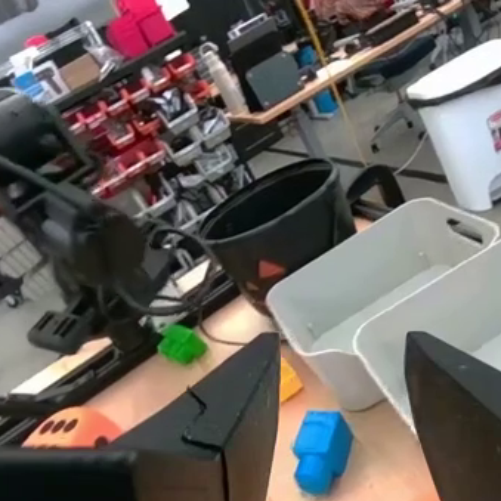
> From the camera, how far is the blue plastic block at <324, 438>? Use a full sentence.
Along the camera's viewing axis, the blue plastic block at <324, 438> is 0.362 m out.
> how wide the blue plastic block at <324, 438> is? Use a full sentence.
Edge to edge, the blue plastic block at <324, 438> spans 0.044 m.
